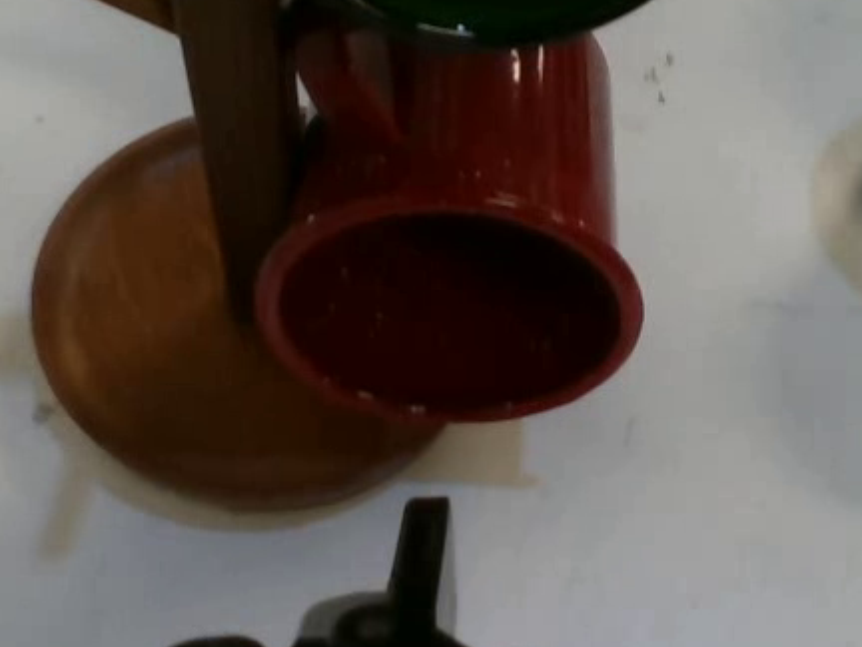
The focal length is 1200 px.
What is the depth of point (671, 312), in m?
0.42
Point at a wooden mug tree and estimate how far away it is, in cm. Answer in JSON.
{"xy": [150, 352], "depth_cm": 37.9}
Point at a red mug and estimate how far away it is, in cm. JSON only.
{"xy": [447, 282], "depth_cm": 37.0}
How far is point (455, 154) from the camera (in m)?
0.29
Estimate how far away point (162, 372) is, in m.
0.38
